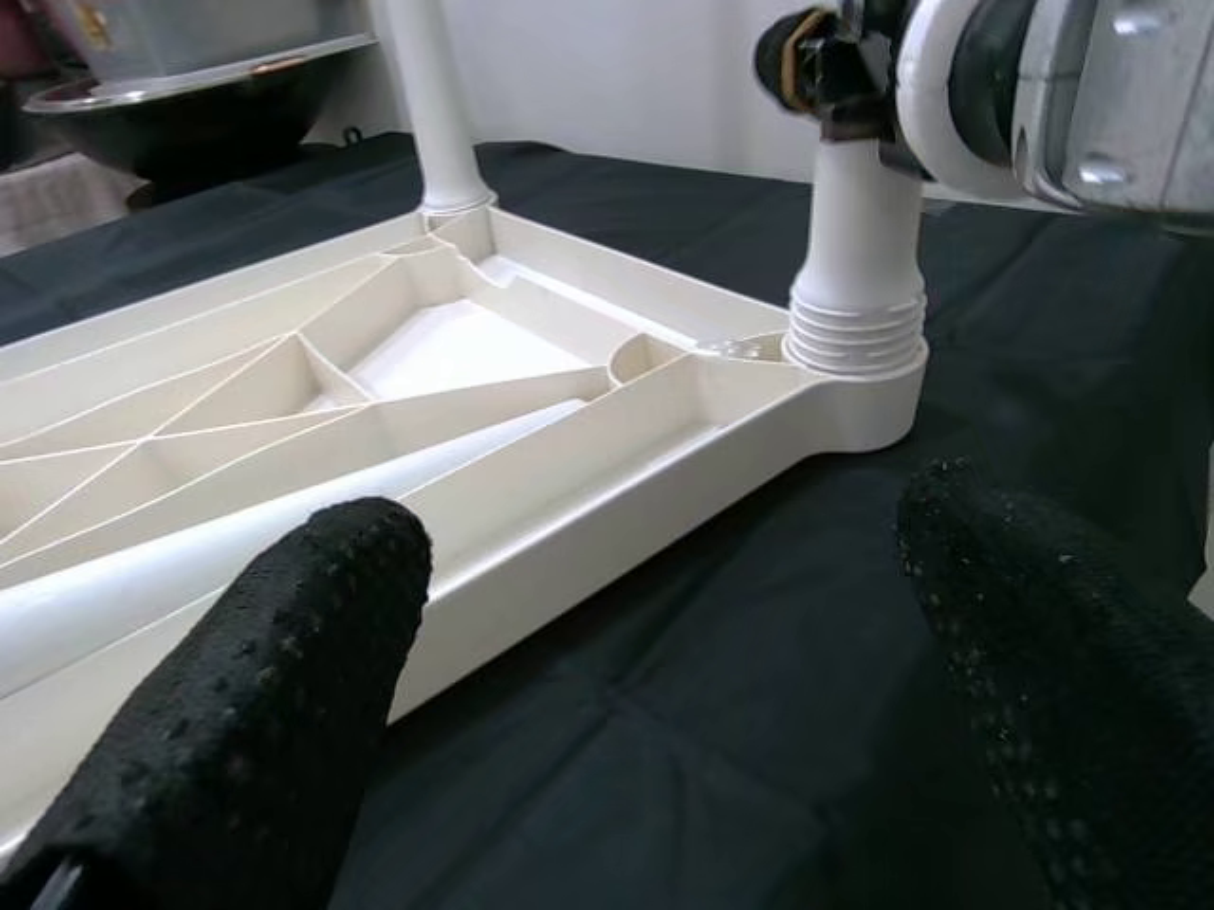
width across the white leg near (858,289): 35mm.
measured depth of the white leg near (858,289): 258mm.
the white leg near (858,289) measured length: 75mm.
